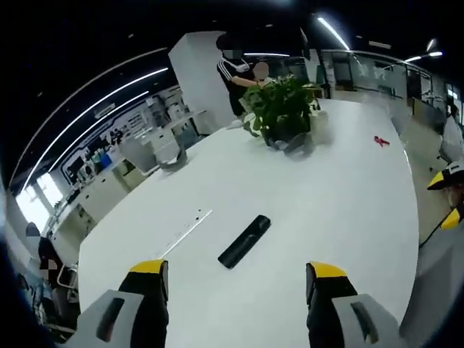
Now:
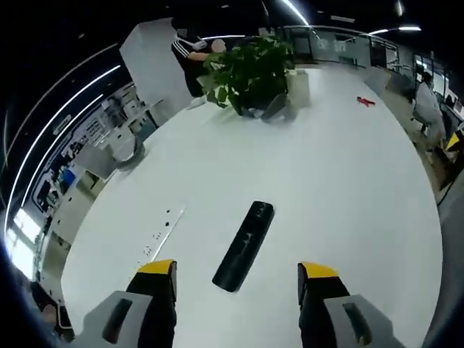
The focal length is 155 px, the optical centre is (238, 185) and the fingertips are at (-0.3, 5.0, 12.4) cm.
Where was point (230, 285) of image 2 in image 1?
[230, 263]
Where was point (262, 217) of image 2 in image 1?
[261, 226]
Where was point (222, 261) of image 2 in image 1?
[228, 247]
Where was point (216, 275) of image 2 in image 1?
[221, 255]
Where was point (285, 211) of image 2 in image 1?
[281, 226]
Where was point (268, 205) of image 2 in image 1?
[267, 219]
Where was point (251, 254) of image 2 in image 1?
[247, 247]
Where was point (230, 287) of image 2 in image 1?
[229, 265]
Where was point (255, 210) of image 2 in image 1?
[258, 220]
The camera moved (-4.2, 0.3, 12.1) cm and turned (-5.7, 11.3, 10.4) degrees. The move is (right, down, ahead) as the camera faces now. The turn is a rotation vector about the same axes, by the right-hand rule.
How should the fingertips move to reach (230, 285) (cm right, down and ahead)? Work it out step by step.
In image 1: (230, 263)
Lens distortion: too large to triangulate
Depth: about 18.5 cm
Right of the camera: about -1.1 cm
Down from the camera: about 13.9 cm
Offset = (right, down, depth) - fingertips = (-1.1, 13.9, 18.5) - (-0.3, 5.0, 12.4) = (-0.8, 8.9, 6.1) cm
Between the fingers? no
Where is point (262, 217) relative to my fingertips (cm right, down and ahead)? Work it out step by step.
In image 1: (261, 226)
Lens distortion: small
With the camera's turn undone = (261, 226) rotated by (5.7, -11.3, -10.4) degrees = (236, 208)
Shift in x = 236 - 262 = -26 px
Pixels from centre = 236 - 238 = -2 px
Depth = (focal length * move right - pixels from centre * move ahead) / shift = (155 * (-4.2) - (-2) * 12.1) / (-26) = (-651 - (-24.2)) / (-26) = -626.8 / (-26) = 24.1 cm
Right of the camera = (x - centre x) * depth / focal length = (262 - 238) * 24.1 / 155 = 3.7 cm
Down from the camera = (y - centre y) * depth / focal length = (217 - 185) * 24.1 / 155 = 5.0 cm
Offset = (right, down, depth) - fingertips = (3.7, 5.0, 24.1) - (-0.3, 5.0, 12.4) = (4.0, 0.0, 11.7) cm
Between the fingers? no
